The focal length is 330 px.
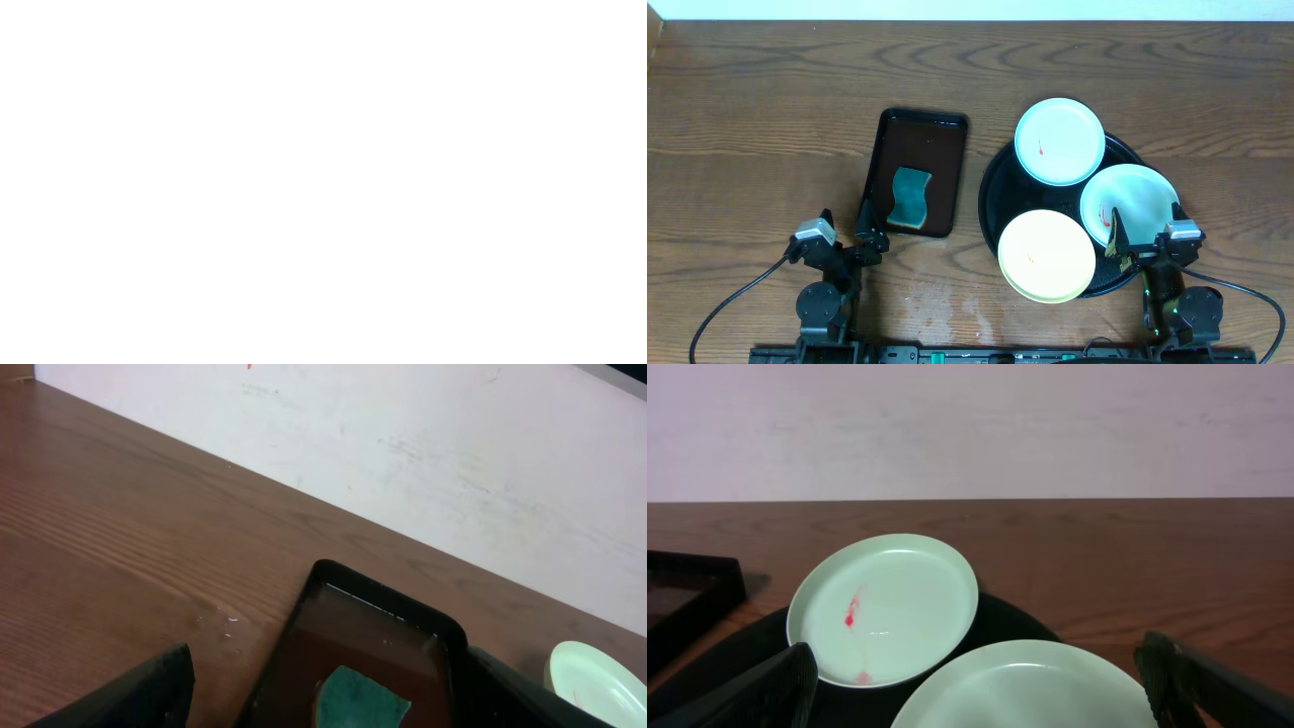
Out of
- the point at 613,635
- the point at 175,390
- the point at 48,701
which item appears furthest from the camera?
the point at 613,635

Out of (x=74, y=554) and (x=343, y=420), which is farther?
(x=343, y=420)

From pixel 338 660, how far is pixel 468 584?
1.134ft

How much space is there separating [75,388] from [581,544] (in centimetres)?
92.0

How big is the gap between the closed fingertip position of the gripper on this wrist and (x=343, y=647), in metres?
0.236

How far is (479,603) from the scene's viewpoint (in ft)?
1.684

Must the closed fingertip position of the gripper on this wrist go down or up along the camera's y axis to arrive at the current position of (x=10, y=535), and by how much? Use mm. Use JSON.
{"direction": "up", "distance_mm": 44}

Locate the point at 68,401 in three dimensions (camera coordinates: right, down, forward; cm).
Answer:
(-41.3, -23.2, 52.0)

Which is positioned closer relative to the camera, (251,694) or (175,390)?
(251,694)

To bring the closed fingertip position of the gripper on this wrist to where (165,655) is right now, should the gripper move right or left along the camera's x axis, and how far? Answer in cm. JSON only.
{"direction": "left", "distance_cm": 3.9}

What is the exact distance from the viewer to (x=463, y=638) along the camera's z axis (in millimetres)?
356

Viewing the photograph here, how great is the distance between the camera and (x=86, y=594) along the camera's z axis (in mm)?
269

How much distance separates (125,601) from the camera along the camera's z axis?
277 millimetres

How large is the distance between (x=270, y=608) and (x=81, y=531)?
20.1cm

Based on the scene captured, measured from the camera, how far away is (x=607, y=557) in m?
0.609

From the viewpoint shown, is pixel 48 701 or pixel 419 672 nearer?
pixel 48 701

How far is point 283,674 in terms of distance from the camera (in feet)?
0.890

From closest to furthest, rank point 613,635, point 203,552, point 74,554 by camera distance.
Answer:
point 74,554, point 203,552, point 613,635

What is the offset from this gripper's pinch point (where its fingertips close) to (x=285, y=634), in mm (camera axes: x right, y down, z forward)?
(-36, 47, 206)

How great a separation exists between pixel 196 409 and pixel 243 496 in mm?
175

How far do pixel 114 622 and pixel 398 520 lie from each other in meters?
0.471

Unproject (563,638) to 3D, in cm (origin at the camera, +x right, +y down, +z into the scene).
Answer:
(38.9, 15.0, 53.1)

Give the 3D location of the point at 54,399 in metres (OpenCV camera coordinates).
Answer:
(-0.425, -0.230, 0.509)

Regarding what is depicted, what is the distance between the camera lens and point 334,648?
31.6 cm

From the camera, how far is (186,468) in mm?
498

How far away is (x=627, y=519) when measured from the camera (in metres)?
0.570

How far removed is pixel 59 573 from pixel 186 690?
0.258 metres
